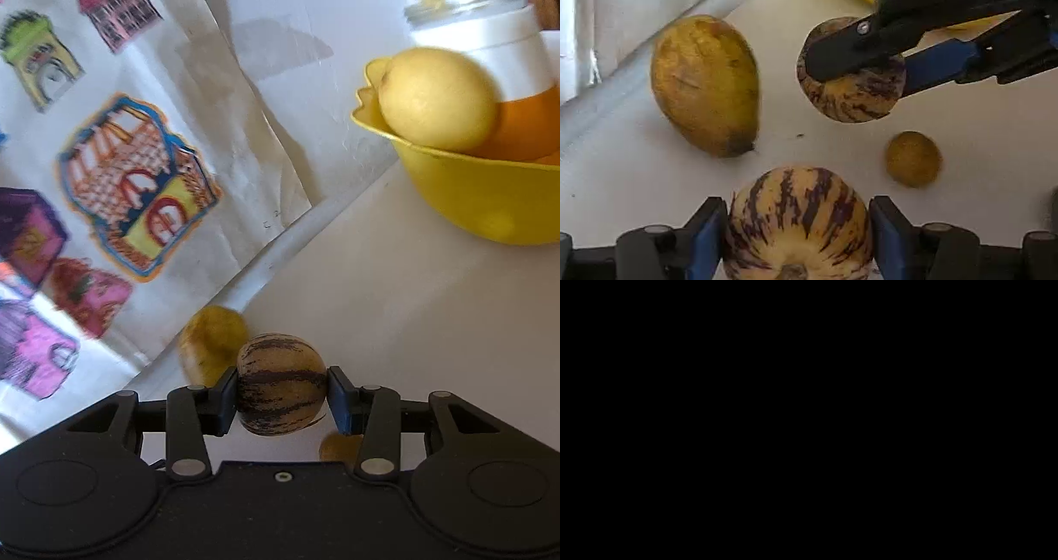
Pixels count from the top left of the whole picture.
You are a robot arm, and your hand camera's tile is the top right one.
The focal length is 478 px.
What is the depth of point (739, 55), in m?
0.212
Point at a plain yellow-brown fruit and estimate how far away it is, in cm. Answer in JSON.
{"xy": [706, 85], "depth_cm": 20.2}
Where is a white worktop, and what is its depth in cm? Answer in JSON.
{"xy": [998, 123], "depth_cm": 29.3}
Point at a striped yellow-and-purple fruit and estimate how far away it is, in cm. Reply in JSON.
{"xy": [797, 248], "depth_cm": 11.5}
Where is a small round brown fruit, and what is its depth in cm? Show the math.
Pixel: (912, 159)
Edge pixels: (903, 186), (922, 134)
Apparent size = √((922 - 903)² + (186 - 134)²) = 55 px
Physical size ≈ 2.7 cm
Distance from the camera = focal length × physical size / apparent size = 478 × 2.7 / 55 = 23.5 cm
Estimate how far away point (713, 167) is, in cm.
21.3
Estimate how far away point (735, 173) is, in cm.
21.4
